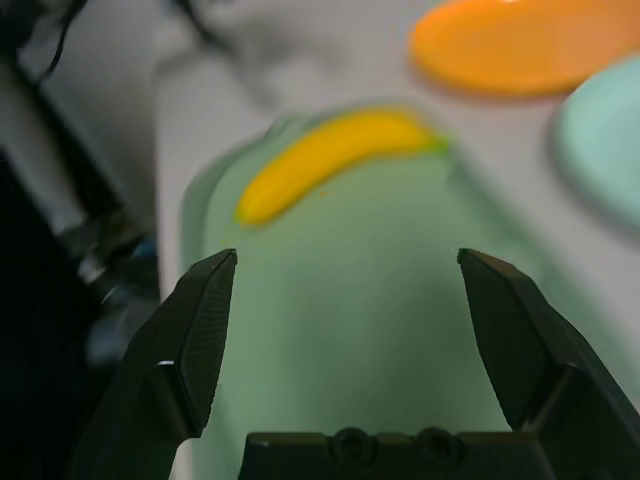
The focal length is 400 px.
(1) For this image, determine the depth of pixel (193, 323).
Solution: I'd say 9.0 cm.
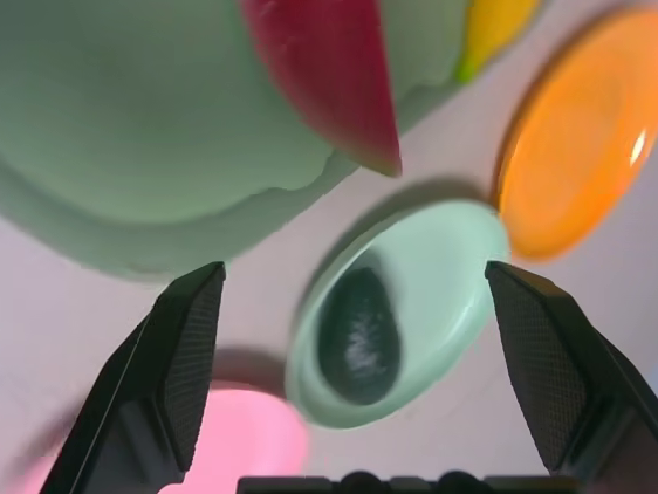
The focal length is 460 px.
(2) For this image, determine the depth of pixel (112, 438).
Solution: I'd say 7.2 cm.
